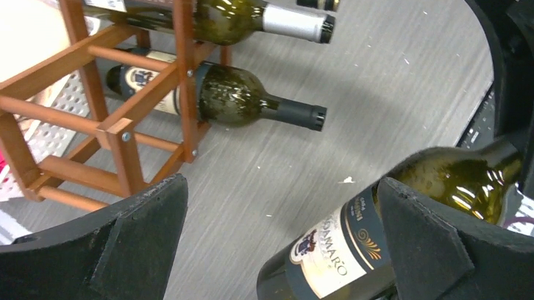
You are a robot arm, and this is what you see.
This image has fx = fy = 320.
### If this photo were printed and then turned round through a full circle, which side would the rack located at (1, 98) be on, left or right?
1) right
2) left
2)

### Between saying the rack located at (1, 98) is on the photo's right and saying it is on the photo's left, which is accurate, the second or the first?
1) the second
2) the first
1)

